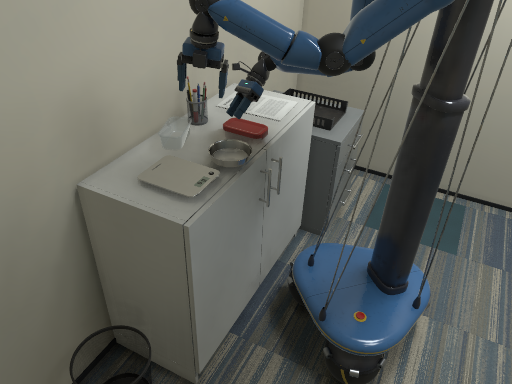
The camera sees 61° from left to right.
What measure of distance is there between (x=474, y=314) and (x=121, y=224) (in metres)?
1.63

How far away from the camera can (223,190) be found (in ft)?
4.44

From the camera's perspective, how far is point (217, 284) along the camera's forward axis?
151.8 cm

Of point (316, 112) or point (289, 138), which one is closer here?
point (289, 138)

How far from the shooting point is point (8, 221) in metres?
1.17

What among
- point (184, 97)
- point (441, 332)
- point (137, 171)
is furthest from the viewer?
point (441, 332)

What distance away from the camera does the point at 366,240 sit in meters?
2.39

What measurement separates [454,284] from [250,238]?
113.6cm

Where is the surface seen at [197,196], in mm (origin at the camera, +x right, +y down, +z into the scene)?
(-179, 14, 1320)

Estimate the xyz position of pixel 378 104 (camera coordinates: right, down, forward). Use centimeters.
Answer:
(76.2, -54.5, 269.1)

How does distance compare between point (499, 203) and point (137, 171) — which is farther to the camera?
point (499, 203)

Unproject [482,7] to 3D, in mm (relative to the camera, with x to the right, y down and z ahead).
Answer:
(586, -477, 1118)

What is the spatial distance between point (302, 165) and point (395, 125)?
978 millimetres

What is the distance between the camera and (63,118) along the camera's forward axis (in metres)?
1.24

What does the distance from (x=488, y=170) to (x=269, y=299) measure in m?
1.57

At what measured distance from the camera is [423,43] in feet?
7.87

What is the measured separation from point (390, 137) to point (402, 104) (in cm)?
23.3

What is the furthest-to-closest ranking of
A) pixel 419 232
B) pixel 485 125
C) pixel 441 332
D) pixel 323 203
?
pixel 485 125 > pixel 323 203 > pixel 441 332 > pixel 419 232

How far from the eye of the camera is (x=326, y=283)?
1.76 meters

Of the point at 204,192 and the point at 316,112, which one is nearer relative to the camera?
the point at 204,192

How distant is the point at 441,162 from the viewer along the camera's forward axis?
137.9 cm

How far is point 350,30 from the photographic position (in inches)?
37.63

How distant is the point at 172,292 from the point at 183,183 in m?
0.36
